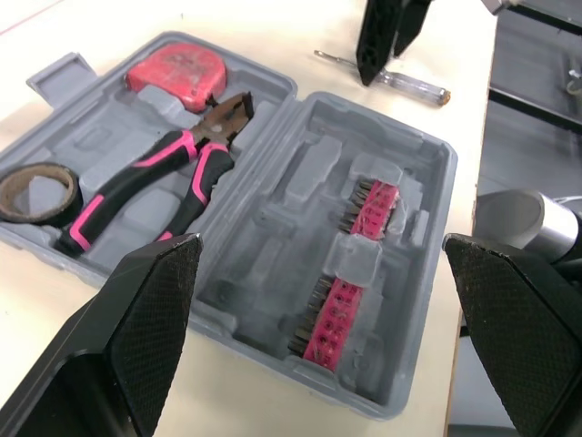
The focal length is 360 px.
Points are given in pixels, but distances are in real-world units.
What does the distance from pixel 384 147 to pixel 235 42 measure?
16.9 cm

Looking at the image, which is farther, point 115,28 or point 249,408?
point 115,28

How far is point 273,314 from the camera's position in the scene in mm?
184

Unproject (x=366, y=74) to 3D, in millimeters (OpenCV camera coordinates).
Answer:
(63, -120, 295)

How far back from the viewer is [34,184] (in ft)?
0.65

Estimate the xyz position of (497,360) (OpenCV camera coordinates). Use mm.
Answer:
(45, 31, 77)

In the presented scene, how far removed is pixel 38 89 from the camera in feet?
0.69

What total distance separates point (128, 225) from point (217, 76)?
12.8 centimetres

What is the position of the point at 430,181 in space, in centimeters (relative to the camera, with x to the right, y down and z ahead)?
(9.9, -2.6, 25.1)

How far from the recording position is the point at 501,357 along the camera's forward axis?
7.5 centimetres

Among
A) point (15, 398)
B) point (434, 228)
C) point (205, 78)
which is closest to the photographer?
point (15, 398)

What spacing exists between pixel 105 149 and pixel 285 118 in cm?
11.9

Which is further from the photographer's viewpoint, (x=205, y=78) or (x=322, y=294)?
(x=205, y=78)

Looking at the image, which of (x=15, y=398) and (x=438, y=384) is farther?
(x=438, y=384)

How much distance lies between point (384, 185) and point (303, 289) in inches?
3.44

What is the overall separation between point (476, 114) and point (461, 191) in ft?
0.34

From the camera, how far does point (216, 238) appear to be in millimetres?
190

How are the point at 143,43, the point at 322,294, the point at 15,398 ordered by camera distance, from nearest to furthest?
the point at 15,398 < the point at 322,294 < the point at 143,43

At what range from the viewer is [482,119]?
0.32 metres

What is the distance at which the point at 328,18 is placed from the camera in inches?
14.58

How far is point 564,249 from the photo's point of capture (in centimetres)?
31.6

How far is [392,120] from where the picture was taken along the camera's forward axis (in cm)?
26.2

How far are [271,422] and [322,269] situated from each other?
79 millimetres
